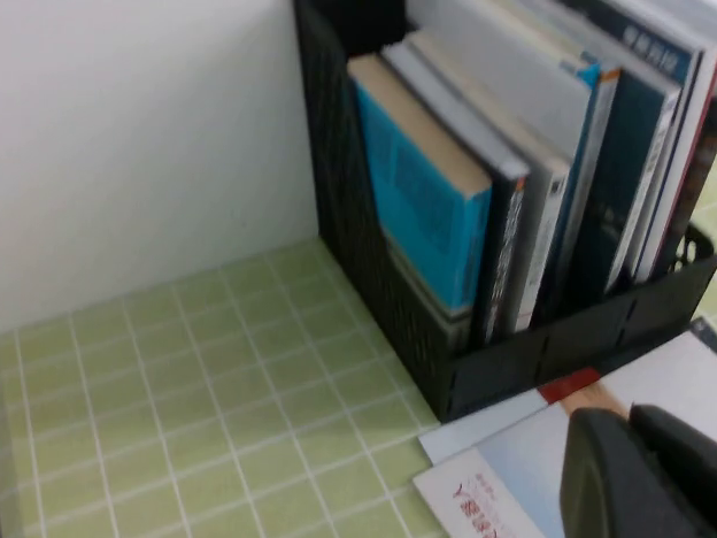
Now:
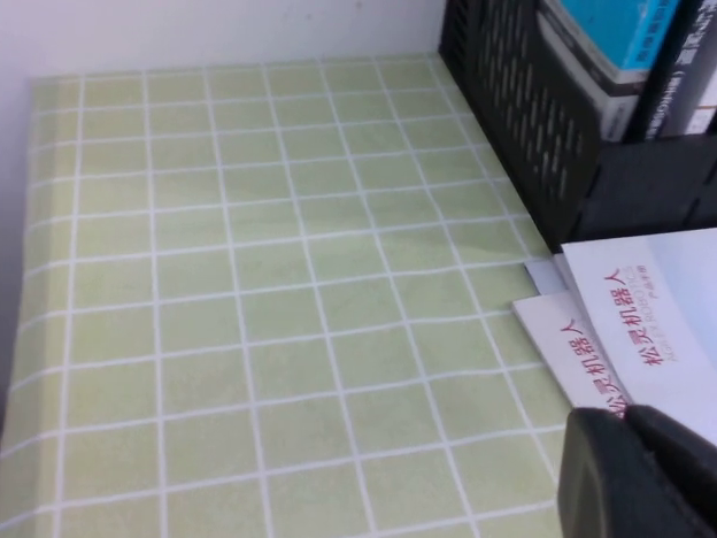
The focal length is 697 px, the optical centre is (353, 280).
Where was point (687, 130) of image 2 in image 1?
[515, 329]
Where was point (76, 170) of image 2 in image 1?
[29, 431]
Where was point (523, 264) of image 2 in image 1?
[416, 438]
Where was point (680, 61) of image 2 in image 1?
[495, 296]
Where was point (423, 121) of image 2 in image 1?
[317, 310]
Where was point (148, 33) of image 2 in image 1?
[68, 284]
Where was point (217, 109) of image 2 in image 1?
[140, 338]
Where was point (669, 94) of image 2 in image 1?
[491, 311]
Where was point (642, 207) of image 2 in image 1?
[496, 381]
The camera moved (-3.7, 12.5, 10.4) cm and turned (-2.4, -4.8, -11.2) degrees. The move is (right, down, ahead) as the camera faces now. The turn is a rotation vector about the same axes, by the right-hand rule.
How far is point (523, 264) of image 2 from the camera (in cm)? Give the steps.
In image 1: (416, 438)
Lens distortion: small
Without the rotation = (416, 438) rotated by (2.4, 4.8, 11.2) degrees = (445, 424)
Shift in y = 424 - 264 = 160 px
Pixels from centre = 424 - 280 = 144 px
Depth = (focal length × move down - pixels from centre × move ahead) / shift = (697 × 12.5 - 144 × 10.4) / 160 = (8712.5 - 1497.6) / 160 = 7214.9 / 160 = 45.1 cm
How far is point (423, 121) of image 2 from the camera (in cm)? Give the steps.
In image 1: (317, 310)
Lens distortion: small
Without the rotation = (317, 310) rotated by (2.4, 4.8, 11.2) degrees = (373, 279)
Shift in y = 279 - 121 = 158 px
Pixels from centre = 279 - 280 = -1 px
Depth = (focal length × move down - pixels from centre × move ahead) / shift = (697 × 12.5 - (-1) × 10.4) / 158 = (8712.5 - (-10.4)) / 158 = 8722.9 / 158 = 55.2 cm
